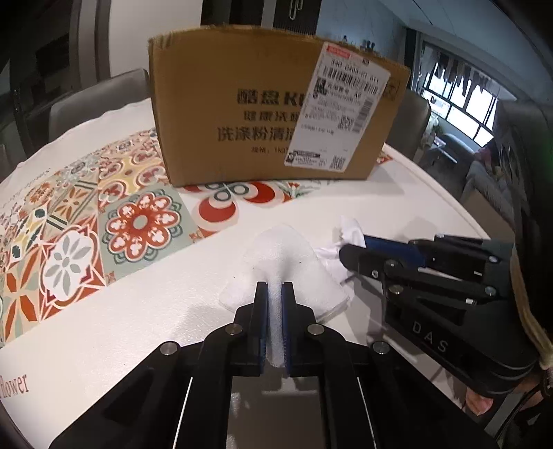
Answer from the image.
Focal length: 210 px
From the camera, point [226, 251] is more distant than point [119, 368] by 6.9cm.
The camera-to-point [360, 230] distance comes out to 15.4cm.
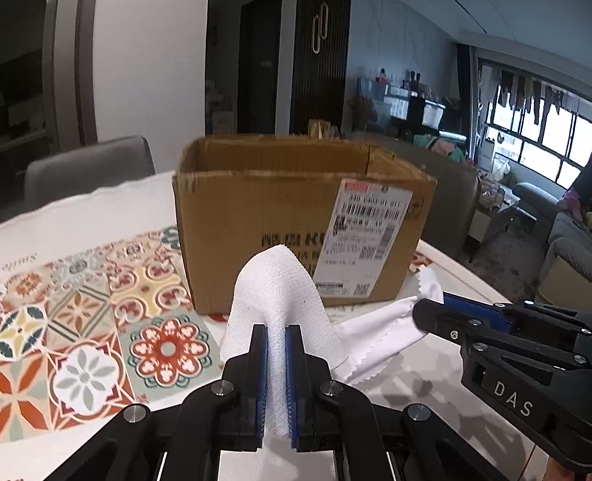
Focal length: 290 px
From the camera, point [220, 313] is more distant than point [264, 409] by 20.1cm.
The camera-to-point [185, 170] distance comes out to 24.0cm.
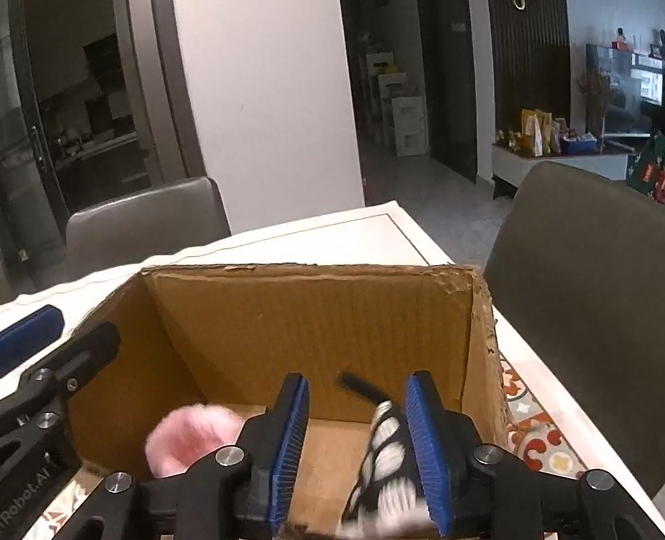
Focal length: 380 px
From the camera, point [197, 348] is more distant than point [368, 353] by 4.2cm.
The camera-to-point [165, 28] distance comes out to 107.9cm.
